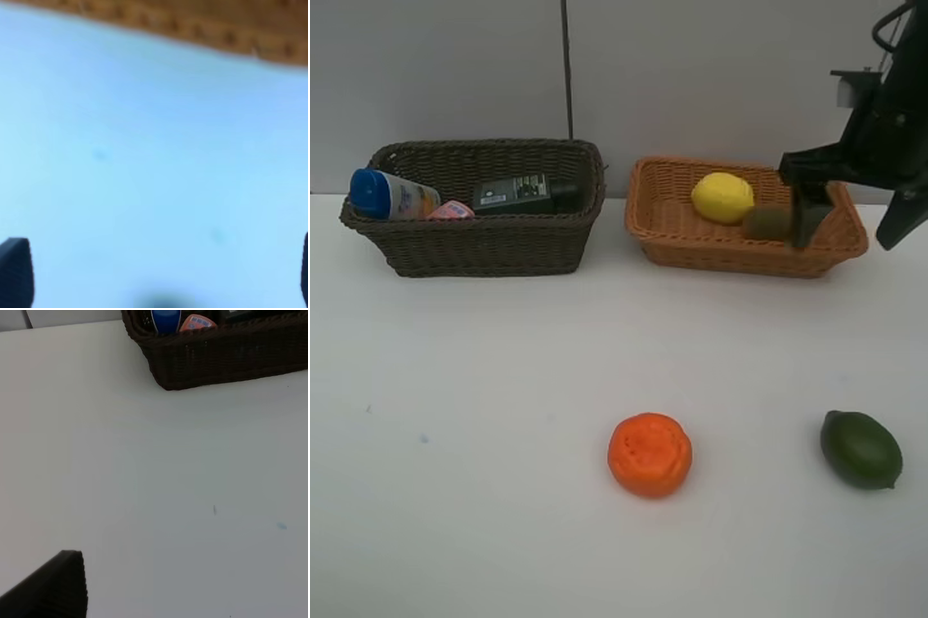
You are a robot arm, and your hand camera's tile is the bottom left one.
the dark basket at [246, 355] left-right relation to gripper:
right
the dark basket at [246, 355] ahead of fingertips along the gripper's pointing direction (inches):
14.9
